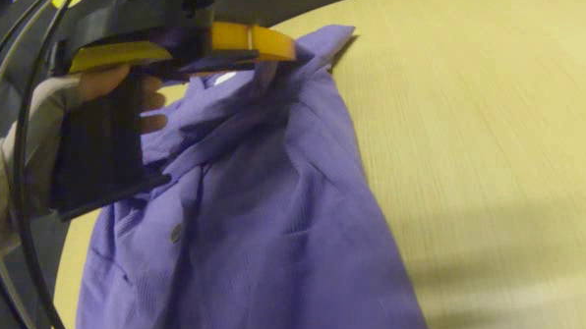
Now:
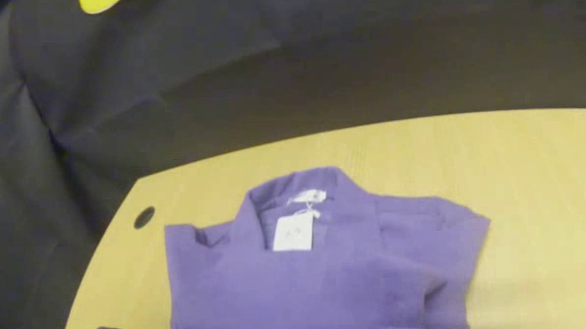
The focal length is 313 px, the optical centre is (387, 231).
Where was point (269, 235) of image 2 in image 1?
[209, 92]
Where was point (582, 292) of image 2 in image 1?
[431, 49]
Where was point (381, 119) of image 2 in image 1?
[295, 16]
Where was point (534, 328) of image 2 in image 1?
[386, 73]
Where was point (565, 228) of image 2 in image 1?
[421, 26]
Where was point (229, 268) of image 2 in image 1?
[180, 118]
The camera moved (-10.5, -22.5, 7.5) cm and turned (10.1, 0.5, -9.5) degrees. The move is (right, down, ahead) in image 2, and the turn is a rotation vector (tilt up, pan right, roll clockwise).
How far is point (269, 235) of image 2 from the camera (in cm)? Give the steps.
Match in image 1: (209, 92)
Lens distortion: too large to triangulate
Depth by eye ~ 35.8 cm
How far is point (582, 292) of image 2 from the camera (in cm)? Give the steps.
Match in image 1: (431, 49)
Lens distortion: too large to triangulate
Depth by eye ~ 24.7 cm
